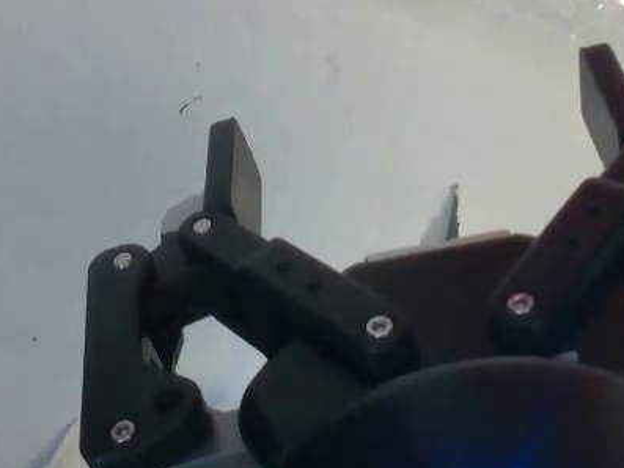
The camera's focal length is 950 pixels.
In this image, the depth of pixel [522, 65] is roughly 48.2 centimetres.
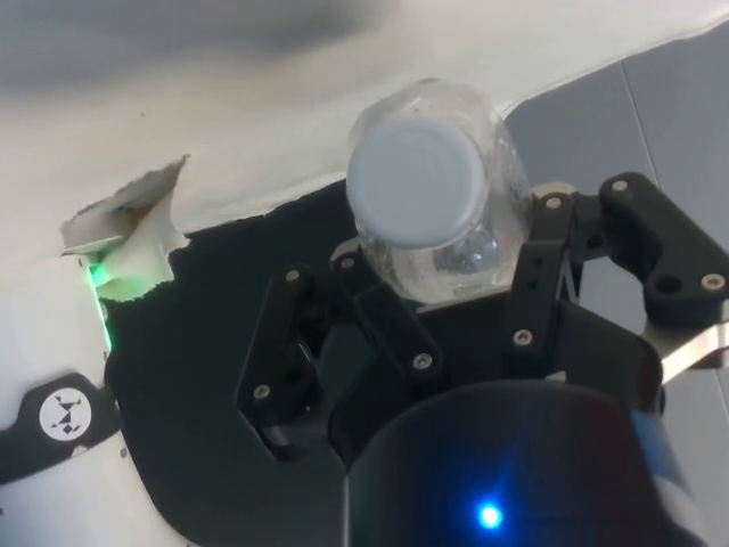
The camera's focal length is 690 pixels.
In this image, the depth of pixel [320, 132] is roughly 46.5 centimetres.
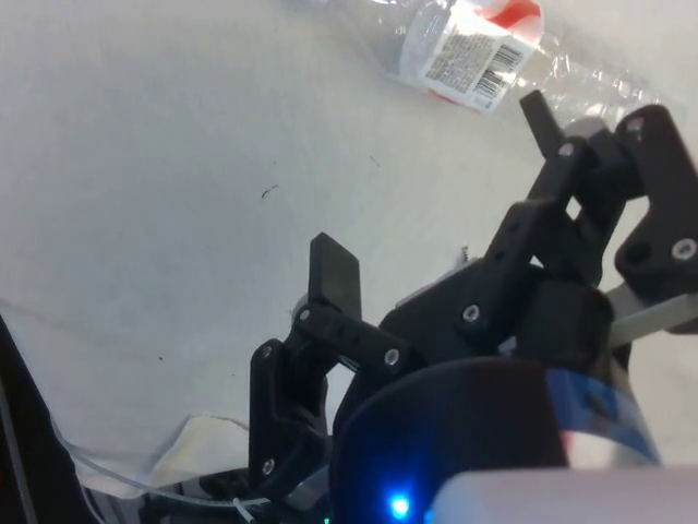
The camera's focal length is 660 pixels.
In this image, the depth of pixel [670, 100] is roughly 42.0 centimetres.
